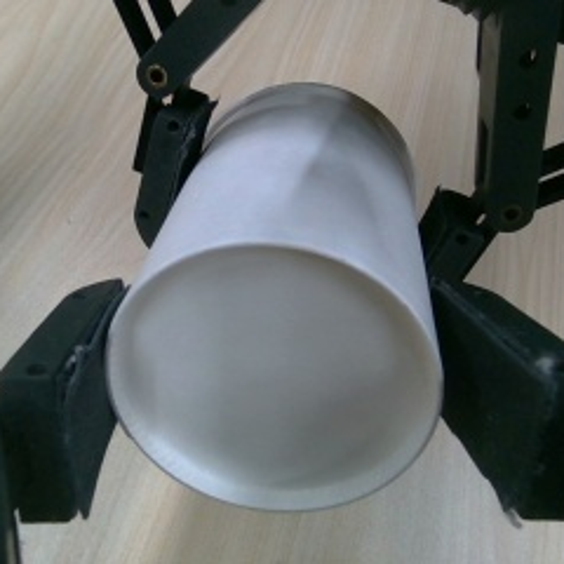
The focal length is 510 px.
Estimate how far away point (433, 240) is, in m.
0.117
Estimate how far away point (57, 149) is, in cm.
24.7
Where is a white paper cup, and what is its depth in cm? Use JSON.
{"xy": [273, 370], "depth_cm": 8.1}
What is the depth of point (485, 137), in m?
0.097
